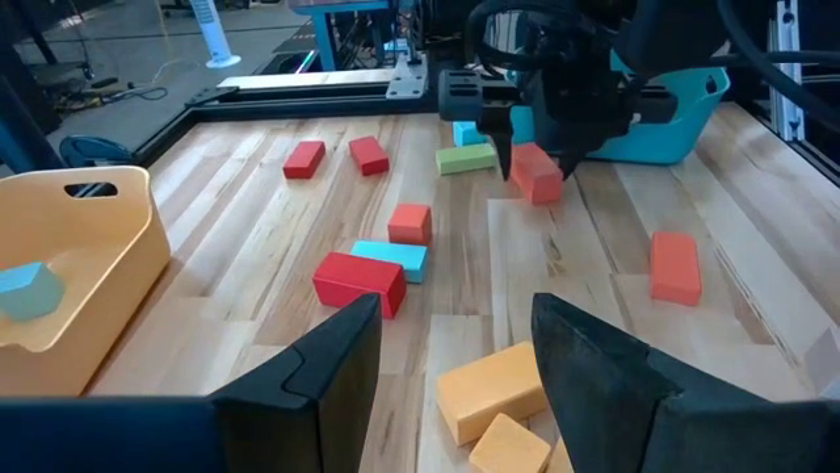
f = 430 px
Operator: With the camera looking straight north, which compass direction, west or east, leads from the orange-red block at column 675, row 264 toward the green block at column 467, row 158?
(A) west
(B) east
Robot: A
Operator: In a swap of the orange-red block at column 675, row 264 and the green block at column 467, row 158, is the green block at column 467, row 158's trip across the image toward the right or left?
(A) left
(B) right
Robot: B
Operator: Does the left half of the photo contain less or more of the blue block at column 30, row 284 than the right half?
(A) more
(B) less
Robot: A
